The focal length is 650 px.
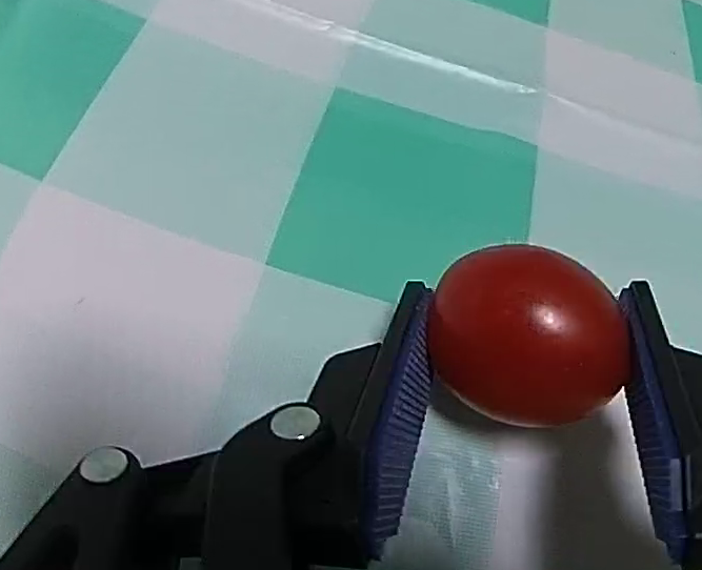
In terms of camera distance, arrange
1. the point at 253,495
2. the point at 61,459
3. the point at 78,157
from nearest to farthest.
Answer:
the point at 253,495, the point at 61,459, the point at 78,157

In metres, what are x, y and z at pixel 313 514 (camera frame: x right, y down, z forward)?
(-0.006, 0.027, 0.074)

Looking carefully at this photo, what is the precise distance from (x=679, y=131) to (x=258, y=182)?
0.127 meters

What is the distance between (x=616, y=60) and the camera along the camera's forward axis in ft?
0.619

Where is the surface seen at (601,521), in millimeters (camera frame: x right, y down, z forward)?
(47, 50, 119)

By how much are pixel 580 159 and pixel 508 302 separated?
80 millimetres

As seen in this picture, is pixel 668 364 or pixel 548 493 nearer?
pixel 668 364

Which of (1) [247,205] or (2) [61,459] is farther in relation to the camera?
(1) [247,205]

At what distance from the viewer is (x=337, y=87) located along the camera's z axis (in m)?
0.163

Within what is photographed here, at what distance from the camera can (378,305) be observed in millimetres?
137

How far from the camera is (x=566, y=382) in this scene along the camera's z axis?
10.1 cm

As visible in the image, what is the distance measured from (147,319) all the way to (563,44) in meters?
0.149

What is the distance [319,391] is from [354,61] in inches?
4.10

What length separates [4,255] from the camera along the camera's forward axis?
0.417 ft

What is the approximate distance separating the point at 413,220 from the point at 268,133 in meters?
0.040

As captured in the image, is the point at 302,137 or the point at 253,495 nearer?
the point at 253,495

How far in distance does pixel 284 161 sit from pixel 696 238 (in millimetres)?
110

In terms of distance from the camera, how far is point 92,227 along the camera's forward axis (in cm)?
13.4

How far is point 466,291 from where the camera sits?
10.7 cm

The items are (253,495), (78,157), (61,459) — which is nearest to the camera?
(253,495)

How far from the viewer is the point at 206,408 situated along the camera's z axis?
12.2cm

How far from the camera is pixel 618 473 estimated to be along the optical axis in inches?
4.91

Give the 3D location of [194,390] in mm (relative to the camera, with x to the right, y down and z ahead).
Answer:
(-31, 21, 123)
